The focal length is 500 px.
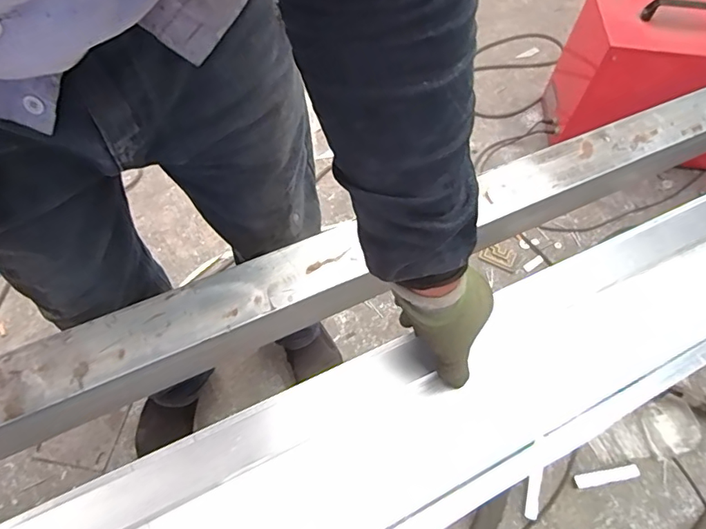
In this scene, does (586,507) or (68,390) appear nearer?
(68,390)

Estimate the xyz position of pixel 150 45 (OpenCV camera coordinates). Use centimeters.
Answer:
(-16.0, -17.2, 39.3)

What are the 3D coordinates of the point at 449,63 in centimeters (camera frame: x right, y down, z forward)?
(5.2, -10.8, 26.8)

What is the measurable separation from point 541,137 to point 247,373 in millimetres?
1070

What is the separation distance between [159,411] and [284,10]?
88.6 cm

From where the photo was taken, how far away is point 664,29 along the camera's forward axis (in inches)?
46.89

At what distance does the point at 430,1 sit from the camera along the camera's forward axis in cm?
24.1

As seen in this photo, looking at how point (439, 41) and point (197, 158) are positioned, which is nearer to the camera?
point (439, 41)

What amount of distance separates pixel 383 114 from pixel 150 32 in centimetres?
22.2

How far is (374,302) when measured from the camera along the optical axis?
114.0 cm

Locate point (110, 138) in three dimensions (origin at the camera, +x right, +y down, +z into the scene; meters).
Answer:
(-0.205, -0.107, 0.422)

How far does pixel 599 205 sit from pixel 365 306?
72.0cm

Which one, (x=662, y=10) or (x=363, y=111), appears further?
(x=662, y=10)

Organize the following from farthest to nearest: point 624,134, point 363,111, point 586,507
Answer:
point 586,507 → point 624,134 → point 363,111

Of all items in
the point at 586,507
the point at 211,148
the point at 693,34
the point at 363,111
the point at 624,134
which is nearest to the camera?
the point at 363,111

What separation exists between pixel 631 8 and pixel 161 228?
4.113 ft

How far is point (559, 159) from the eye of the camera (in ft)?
2.40

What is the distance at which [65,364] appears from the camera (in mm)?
524

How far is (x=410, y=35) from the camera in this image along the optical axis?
251mm

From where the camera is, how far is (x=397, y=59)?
0.26 metres

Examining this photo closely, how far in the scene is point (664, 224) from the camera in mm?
631

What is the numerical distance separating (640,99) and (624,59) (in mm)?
113

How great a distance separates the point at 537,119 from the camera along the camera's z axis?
151.8cm
